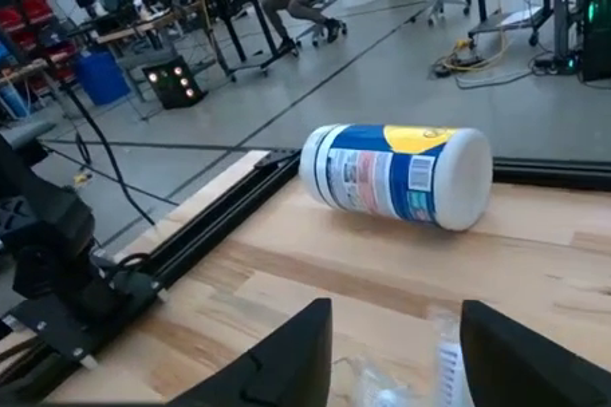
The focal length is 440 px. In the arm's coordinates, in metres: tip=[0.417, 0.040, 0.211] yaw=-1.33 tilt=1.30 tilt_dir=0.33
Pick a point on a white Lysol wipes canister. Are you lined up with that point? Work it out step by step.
White Lysol wipes canister: at (395, 172)
Spot straight below the gripper: below the image
Offset right in the image ≈ -0.012 m
Offset up in the image ≈ 0.332 m
Image right, in the arm's axes = (cos(yaw), sin(yaw)) = (cos(-1.33), sin(-1.33)) = (0.238, -0.971)
Image up, in the arm's axes = (-sin(yaw), cos(yaw)) = (0.971, 0.238)
Move = offset right × image right + offset up × image up = -0.012 × (0.238, -0.971) + 0.332 × (0.971, 0.238) = (0.320, 0.091) m
Target = tip + move = (0.417, 0.040) + (0.320, 0.091) = (0.737, 0.131) m
Length of the move = √(0.320² + 0.091²) = 0.333 m
Lined up (within 0.02 m)? 0.333 ≥ 0.02, so no
